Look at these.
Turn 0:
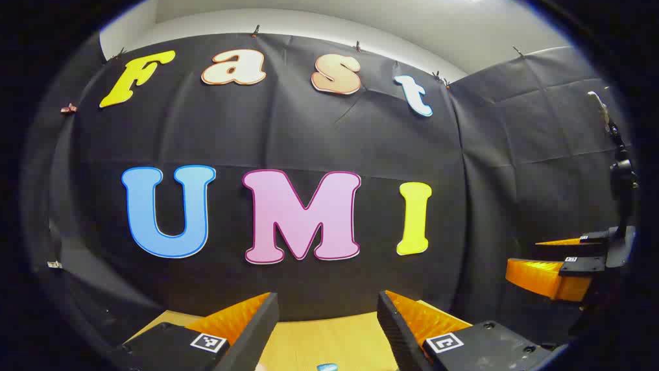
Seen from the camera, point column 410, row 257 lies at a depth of 74.2 cm.
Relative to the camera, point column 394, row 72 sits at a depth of 97.0 cm.
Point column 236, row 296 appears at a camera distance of 56.6 cm.
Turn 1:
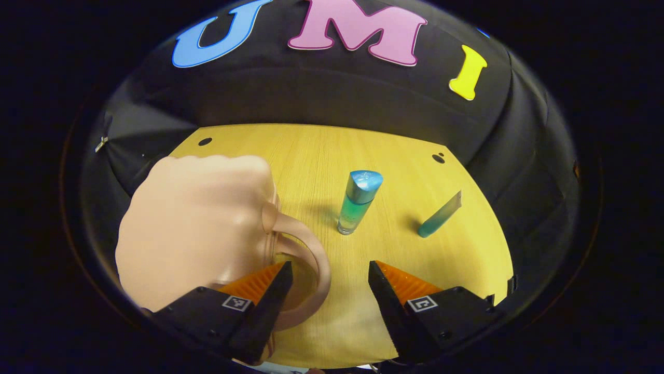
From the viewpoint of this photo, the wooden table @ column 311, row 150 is 46.1 cm away.
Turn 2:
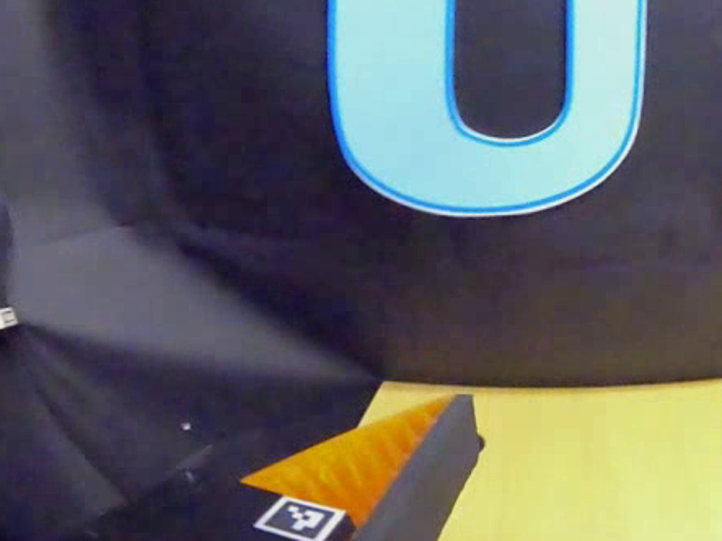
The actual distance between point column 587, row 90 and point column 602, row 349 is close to 33.0 cm.
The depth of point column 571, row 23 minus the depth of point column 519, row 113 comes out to -5.8 cm.
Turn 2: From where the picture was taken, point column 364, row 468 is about 12.1 cm away.
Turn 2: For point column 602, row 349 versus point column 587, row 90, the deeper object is point column 602, row 349.
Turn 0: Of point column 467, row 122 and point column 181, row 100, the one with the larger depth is point column 467, row 122.
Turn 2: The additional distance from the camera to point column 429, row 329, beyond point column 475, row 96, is 15.8 cm.
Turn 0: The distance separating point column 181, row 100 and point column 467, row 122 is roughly 138.4 cm.
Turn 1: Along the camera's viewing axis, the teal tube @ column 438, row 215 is 26.0 cm out.
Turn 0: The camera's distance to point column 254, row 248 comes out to 58.7 cm.
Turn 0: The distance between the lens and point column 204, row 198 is 55.5 cm.
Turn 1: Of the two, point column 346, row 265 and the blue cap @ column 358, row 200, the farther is point column 346, row 265.
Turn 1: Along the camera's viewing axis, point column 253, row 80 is 36.4 cm out.
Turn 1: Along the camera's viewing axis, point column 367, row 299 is 21.2 cm out.
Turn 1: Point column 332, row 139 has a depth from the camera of 52.0 cm.
